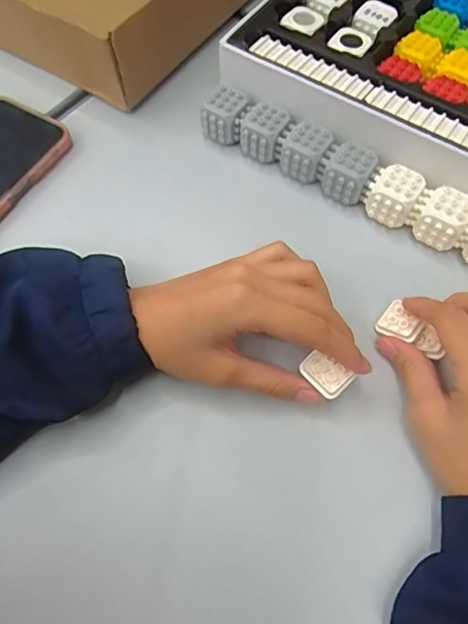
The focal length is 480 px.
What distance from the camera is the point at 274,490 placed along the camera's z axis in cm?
27.1

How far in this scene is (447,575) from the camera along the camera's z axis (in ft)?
0.754

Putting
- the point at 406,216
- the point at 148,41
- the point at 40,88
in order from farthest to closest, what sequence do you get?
1. the point at 40,88
2. the point at 148,41
3. the point at 406,216

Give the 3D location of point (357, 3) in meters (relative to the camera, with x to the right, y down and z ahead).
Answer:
(0.102, -0.256, 0.396)

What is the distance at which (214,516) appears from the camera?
268 mm

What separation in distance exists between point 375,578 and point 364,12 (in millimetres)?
413

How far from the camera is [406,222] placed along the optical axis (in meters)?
0.345

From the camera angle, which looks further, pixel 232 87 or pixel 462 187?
pixel 232 87

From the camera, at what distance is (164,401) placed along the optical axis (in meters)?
0.300

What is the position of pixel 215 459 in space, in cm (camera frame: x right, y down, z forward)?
(-1.1, 8.7, 28.0)

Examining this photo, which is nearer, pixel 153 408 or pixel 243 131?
pixel 153 408

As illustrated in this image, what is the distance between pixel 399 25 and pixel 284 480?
365mm

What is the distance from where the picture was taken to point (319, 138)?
0.351 metres

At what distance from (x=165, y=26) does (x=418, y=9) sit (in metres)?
0.210

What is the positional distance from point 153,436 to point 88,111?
0.289m

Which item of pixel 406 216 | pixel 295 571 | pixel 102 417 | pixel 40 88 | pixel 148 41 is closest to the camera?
pixel 295 571

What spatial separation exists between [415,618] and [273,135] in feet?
1.026

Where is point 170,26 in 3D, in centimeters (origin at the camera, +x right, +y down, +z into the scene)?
(-5.2, -23.2, 38.7)

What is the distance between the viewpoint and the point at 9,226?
0.360m

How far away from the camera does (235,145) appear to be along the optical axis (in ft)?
1.289

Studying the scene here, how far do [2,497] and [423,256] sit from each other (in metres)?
0.318

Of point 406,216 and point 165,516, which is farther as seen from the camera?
point 406,216

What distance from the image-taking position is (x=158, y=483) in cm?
27.8
